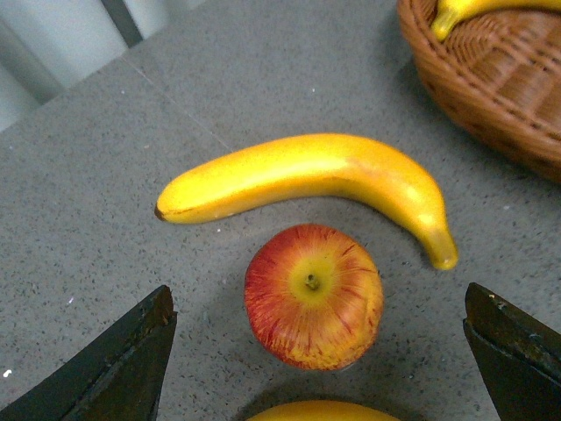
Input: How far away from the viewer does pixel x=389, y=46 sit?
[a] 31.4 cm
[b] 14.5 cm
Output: a
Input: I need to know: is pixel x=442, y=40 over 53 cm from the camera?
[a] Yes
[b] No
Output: b
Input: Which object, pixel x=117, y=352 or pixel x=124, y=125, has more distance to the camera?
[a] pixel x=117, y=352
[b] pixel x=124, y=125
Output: b
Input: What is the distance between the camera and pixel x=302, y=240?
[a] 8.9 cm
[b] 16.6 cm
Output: b
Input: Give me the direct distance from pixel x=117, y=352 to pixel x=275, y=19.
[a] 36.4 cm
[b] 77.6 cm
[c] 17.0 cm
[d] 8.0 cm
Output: a
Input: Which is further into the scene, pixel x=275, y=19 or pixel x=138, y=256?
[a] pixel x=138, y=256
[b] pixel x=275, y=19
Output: b
